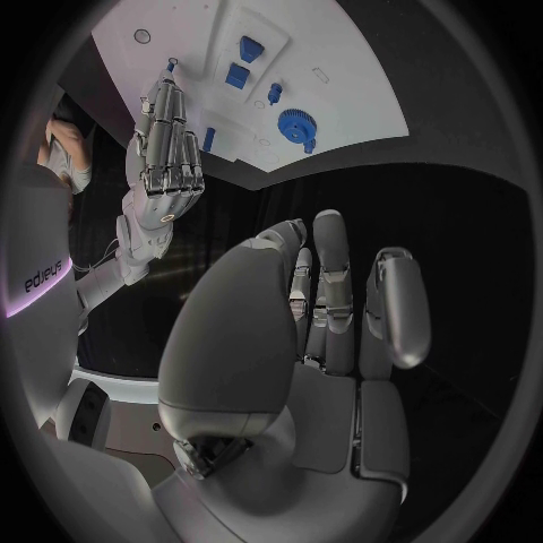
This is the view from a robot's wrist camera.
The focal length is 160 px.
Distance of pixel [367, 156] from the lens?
Approximately 21.4 centimeters.
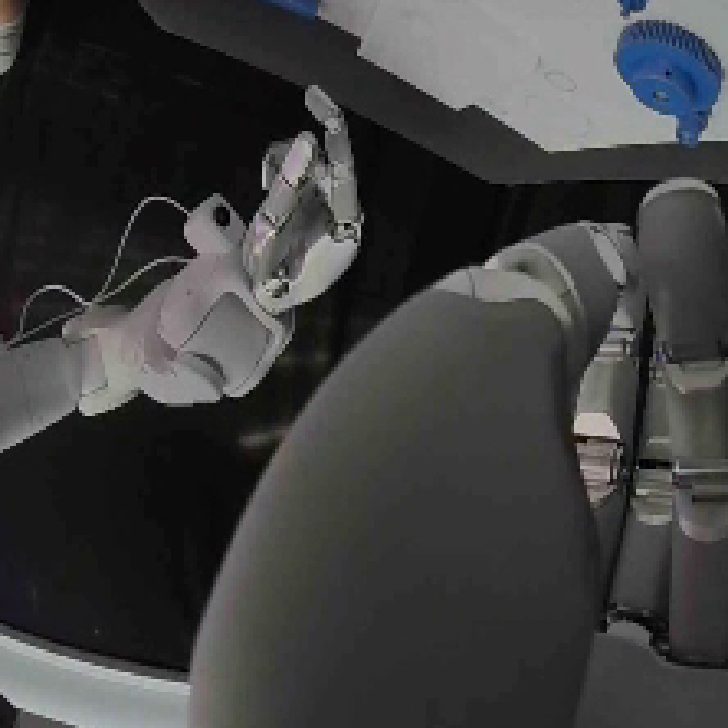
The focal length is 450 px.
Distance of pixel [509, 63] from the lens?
Approximately 26.7 centimeters.
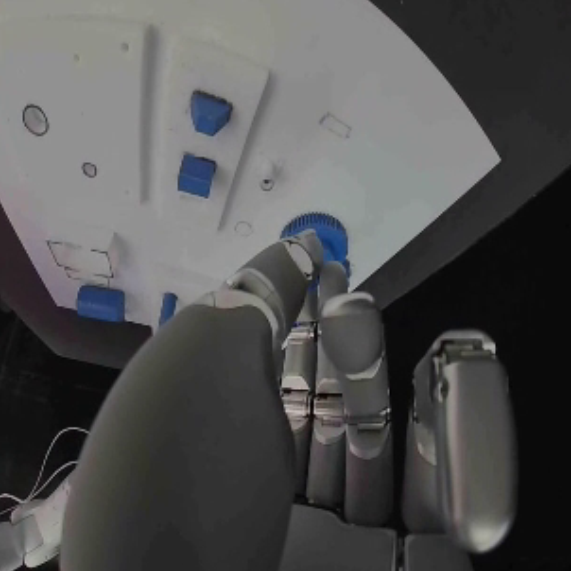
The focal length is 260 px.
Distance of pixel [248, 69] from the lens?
Approximately 12.4 centimeters.
